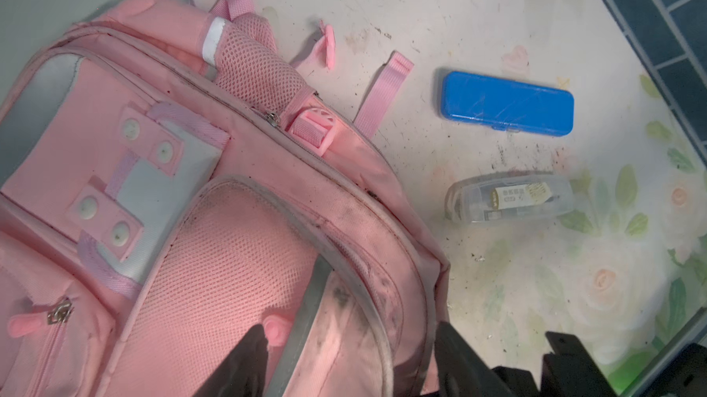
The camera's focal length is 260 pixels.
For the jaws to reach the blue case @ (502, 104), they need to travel eighteen centimetres right, three centimetres up and twenty-four centimetres forward.
